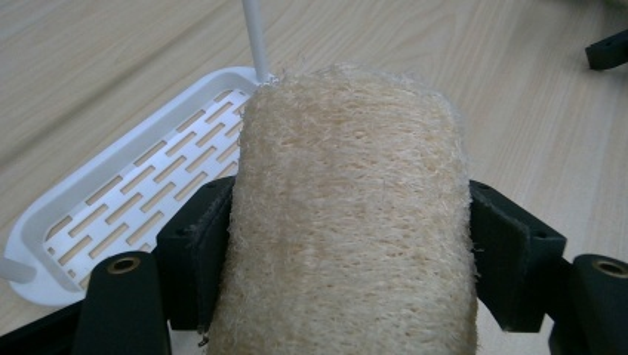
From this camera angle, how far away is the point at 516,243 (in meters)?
0.068

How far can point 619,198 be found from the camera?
0.183 metres

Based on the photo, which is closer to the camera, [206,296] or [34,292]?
[206,296]

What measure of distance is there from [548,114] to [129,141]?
0.264 metres

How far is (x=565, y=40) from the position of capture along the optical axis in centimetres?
25.1

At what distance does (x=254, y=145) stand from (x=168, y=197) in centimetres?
13.5

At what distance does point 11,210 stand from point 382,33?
0.268m

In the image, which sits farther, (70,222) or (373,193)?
(70,222)

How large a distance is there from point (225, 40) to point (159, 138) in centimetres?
9.9

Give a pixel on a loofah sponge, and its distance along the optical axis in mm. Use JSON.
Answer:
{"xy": [348, 215], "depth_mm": 55}

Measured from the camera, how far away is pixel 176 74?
22.7cm

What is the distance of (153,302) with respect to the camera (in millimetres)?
54

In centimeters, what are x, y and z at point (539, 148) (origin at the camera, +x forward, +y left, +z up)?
(20.0, -14.1, 1.8)

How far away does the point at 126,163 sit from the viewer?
18.6cm

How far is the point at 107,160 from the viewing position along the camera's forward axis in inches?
6.88

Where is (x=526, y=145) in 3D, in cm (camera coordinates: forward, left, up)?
(20.1, -13.3, 2.0)

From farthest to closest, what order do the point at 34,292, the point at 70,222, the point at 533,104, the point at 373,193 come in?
1. the point at 533,104
2. the point at 70,222
3. the point at 34,292
4. the point at 373,193

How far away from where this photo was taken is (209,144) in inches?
7.69
